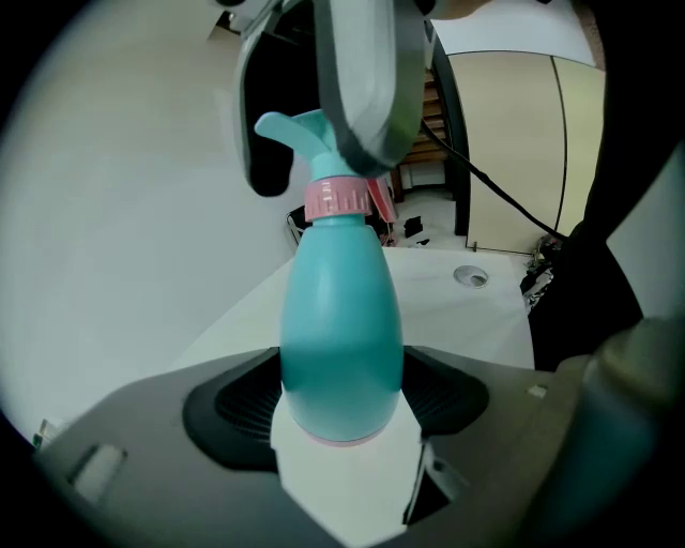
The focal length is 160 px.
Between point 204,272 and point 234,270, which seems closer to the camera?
point 204,272

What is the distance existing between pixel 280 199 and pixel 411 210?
2.36m

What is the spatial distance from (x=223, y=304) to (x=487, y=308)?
124.1 cm

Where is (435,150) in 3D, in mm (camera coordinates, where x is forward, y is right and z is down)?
(2114, 1523, -1990)

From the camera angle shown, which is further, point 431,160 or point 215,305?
point 431,160

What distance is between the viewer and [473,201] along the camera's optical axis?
3.818 feet

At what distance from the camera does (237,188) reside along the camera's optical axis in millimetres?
886

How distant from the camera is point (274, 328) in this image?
0.915ft

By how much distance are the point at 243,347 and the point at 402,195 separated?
3728 millimetres

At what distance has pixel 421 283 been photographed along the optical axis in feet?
0.92

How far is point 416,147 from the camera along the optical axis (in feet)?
7.06

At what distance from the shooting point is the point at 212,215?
0.79 metres

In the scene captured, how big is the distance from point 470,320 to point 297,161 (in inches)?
61.78

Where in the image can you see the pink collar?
[333,200]

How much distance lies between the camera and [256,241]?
3.475ft

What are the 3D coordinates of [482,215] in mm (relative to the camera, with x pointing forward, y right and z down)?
(1183, 1282, -501)

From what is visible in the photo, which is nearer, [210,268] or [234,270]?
[210,268]

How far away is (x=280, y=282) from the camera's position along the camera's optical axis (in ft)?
1.38
